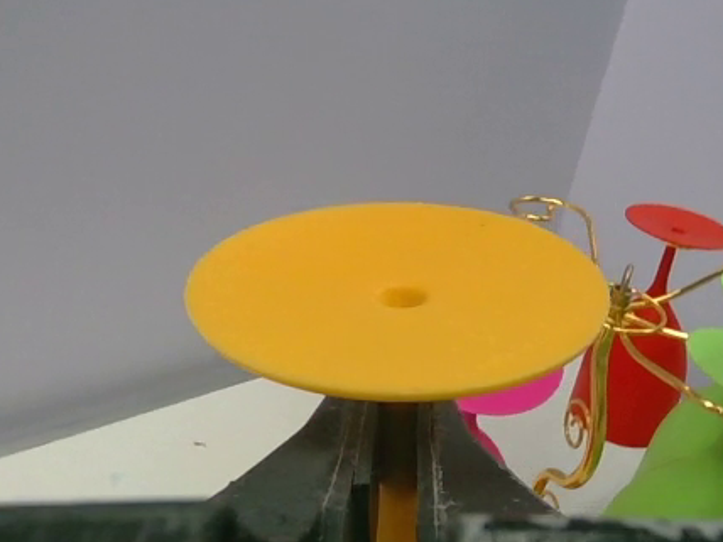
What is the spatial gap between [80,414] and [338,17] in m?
0.488

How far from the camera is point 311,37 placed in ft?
2.198

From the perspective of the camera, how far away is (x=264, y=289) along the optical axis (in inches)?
4.75

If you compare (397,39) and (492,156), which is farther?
(492,156)

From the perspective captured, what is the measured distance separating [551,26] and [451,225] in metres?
0.800

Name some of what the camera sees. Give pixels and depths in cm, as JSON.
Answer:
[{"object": "foot disc", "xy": [399, 298], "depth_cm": 12.3}]

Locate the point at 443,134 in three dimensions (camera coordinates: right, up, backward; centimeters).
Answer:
(10.4, 17.1, -83.5)

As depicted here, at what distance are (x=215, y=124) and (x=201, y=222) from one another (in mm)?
103

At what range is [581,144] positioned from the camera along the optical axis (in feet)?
3.324

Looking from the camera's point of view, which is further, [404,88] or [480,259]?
[404,88]

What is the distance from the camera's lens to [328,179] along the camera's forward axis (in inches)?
30.24

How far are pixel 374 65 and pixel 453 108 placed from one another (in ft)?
0.462

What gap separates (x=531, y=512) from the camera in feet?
0.232

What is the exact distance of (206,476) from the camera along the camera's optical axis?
65.2 centimetres

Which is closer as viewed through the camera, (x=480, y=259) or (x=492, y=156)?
(x=480, y=259)

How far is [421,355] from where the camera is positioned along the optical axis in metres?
0.101

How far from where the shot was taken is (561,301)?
4.52 inches

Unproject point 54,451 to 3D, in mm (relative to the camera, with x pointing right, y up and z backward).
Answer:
(-297, -177, -664)
